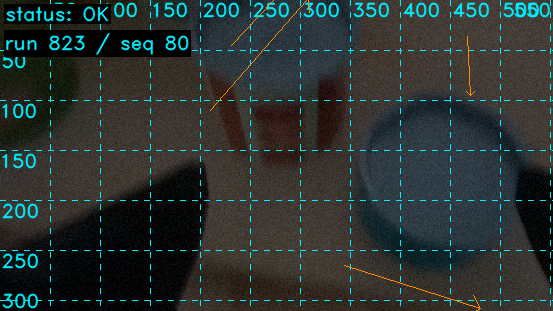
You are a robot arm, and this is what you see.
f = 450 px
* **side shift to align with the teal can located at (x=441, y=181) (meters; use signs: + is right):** 0.033
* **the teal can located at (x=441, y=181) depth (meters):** 0.179
